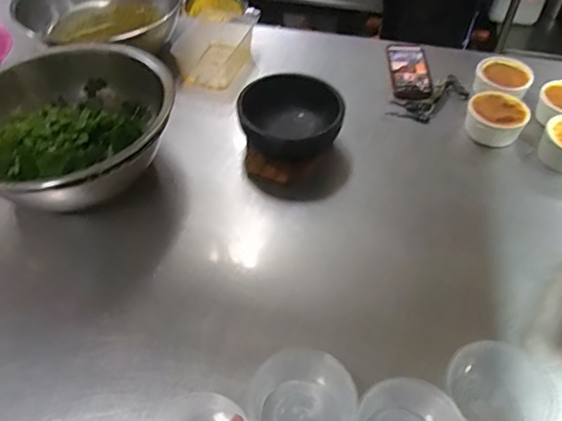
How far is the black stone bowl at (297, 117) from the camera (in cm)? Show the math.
Edge pixels: (236, 112), (345, 112)
True span across the view ~ 18.5 cm
Span in pixels = 345 - 236 = 109 px
Focal length ~ 510 px
Depth = focal length * true span / span in pixels = 510 * 18.5 / 109 = 86.6 cm
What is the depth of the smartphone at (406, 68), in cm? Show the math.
Edge pixels: (409, 44), (409, 100)
True span across the view ~ 11.2 cm
Span in pixels = 100 - 44 = 56 px
Depth = focal length * true span / span in pixels = 510 * 11.2 / 56 = 102.0 cm
